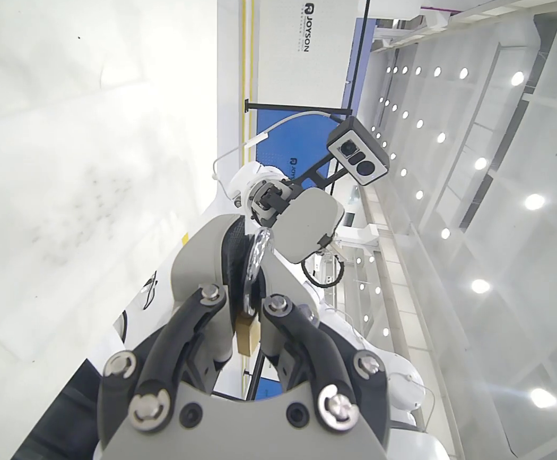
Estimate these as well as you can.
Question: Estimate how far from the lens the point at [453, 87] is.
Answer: 9.239 m

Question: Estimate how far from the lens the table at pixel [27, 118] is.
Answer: 0.180 m

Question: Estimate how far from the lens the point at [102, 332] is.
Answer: 0.318 m

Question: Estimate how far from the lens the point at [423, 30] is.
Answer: 9.470 m

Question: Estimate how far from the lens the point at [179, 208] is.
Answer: 0.484 m

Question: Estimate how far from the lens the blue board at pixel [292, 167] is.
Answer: 3.373 m

